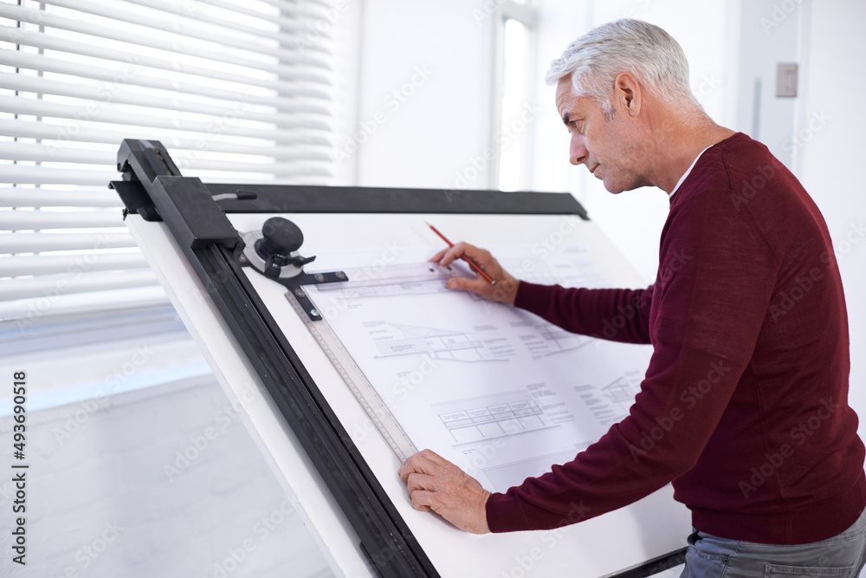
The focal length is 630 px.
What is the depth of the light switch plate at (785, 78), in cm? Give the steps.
Endpoints: (787, 62), (786, 97)
Actual size ≈ 11.7 cm
Size in the image = √((787 − 786)² + (97 − 62)²) = 35 px
Depth = focal length × actual size / size in the image = 630 × 11.7 / 35 = 210.6 cm
